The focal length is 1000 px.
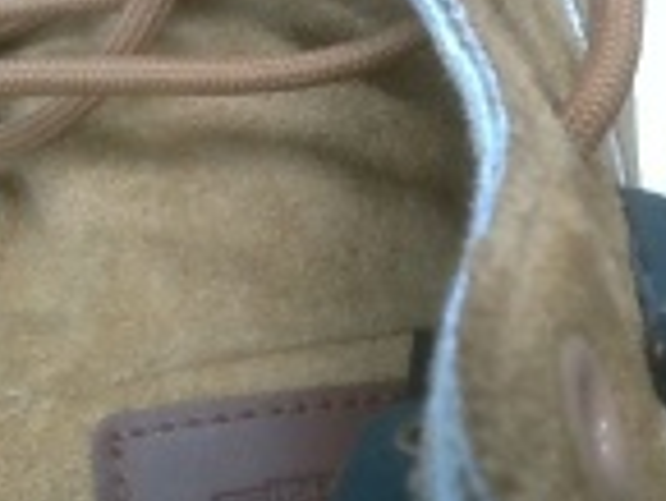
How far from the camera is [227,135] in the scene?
6.53 inches

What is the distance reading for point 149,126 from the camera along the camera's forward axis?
0.549 feet

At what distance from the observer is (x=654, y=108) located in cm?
34.0

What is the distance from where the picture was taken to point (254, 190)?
16.4 centimetres

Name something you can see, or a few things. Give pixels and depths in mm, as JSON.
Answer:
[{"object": "boot", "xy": [208, 222], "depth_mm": 164}]

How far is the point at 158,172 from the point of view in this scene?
0.546 ft
